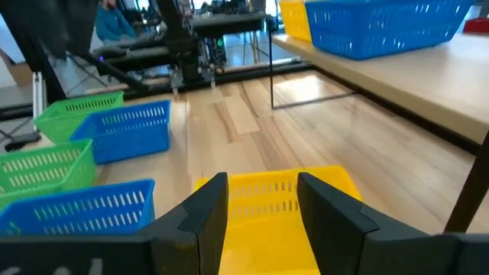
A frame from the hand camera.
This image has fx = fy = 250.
To set a sponge in the opposite half of the image from the blue basket located at (143, 127), should the robot put it in the left or right half?
Answer:
right
If this photo were printed on thin paper, held up to a light and viewed from the back, on which side would the blue basket located at (143, 127) be: left or right?
Answer:
right
